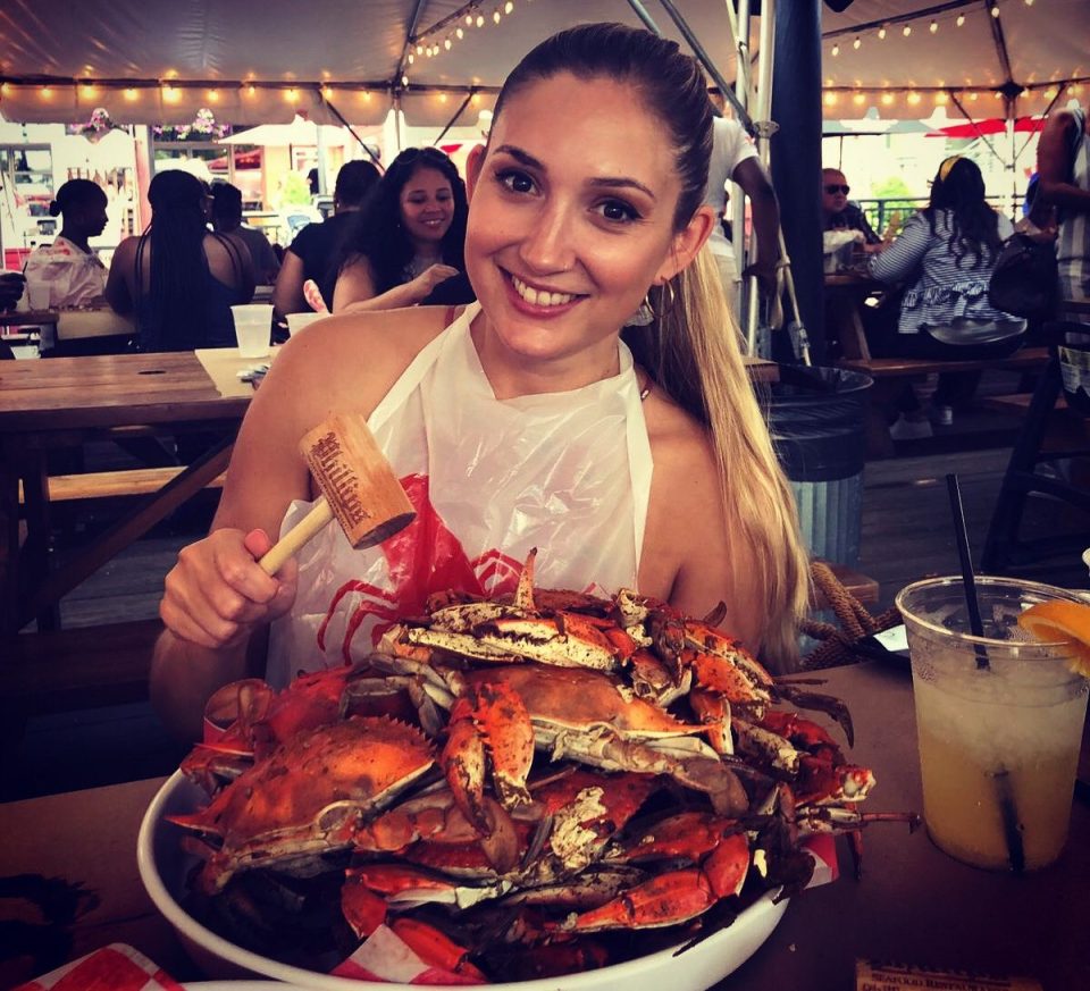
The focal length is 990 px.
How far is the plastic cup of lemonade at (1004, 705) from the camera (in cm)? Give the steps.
Edges: (990, 576), (1003, 870)
Real size ≈ 25.8 cm
Apparent size = √((1003 − 990)² + (870 − 576)²) = 294 px
Depth = focal length × real size / apparent size = 990 × 25.8 / 294 = 86.9 cm
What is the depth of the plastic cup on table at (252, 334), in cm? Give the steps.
Edges: (253, 303), (253, 357)
Real size ≈ 19.8 cm
Apparent size = 357 − 303 = 54 px
Depth = focal length × real size / apparent size = 990 × 19.8 / 54 = 363.0 cm
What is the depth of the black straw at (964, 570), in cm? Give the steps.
Edges: (951, 473), (983, 669)
Real size ≈ 18.6 cm
Apparent size = √((983 − 951)² + (669 − 473)²) = 199 px
Depth = focal length × real size / apparent size = 990 × 18.6 / 199 = 92.5 cm
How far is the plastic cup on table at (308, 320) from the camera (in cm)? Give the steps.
Edges: (288, 331), (325, 309)
Real size ≈ 14.9 cm
Apparent size = √((325 − 288)² + (331 − 309)²) = 43 px
Depth = focal length × real size / apparent size = 990 × 14.9 / 43 = 343.0 cm
